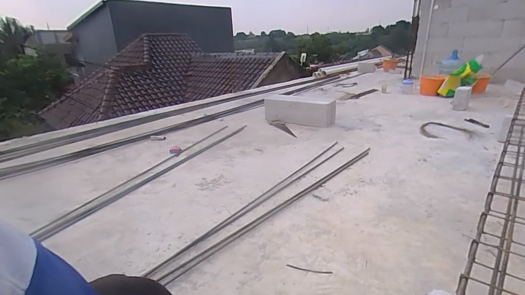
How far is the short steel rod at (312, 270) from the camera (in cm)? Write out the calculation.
Endpoints: (286, 266), (332, 273)
Actual size ≈ 15.4 cm
Apparent size = sqrt((332 - 286)^2 + (273 - 266)^2) = 47 px
Focal length ≈ 280 px
Depth = focal length * actual size / apparent size = 280 * 15.4 / 47 = 91.7 cm
